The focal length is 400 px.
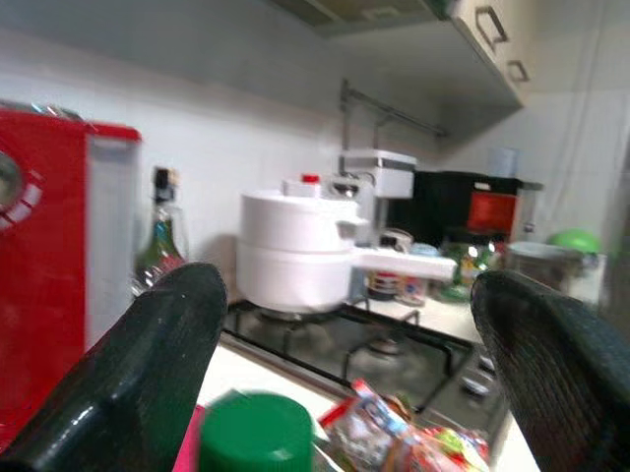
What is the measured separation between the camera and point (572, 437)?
0.063 m

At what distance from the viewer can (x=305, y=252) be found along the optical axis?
1.850ft

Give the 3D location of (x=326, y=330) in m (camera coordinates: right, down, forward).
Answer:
(0.011, 0.142, 0.600)

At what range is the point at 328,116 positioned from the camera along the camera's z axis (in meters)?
0.956

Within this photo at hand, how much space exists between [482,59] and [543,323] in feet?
3.472

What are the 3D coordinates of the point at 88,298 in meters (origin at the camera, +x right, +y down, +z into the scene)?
(-0.192, 0.052, 0.331)

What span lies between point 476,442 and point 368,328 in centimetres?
31.2

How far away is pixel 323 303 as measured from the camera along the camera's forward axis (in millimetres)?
593

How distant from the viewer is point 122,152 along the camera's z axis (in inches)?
13.66

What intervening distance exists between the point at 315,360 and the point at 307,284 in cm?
10.7

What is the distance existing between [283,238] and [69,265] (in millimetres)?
287

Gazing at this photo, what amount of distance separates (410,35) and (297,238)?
1.929 ft

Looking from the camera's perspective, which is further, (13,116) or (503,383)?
(13,116)

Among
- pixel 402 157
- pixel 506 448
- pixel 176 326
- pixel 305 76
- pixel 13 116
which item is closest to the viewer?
pixel 176 326

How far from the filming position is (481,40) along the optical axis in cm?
88.0

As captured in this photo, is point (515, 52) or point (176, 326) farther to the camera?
point (515, 52)

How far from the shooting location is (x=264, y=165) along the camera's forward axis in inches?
31.95

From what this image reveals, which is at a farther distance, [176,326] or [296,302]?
[296,302]

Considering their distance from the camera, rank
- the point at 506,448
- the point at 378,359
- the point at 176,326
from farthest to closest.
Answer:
the point at 378,359
the point at 506,448
the point at 176,326

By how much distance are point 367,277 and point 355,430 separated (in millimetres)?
555

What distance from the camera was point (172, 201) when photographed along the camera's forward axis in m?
0.544

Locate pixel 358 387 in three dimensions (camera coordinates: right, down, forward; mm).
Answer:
(32, 124, 325)

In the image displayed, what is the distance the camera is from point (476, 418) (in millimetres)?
421
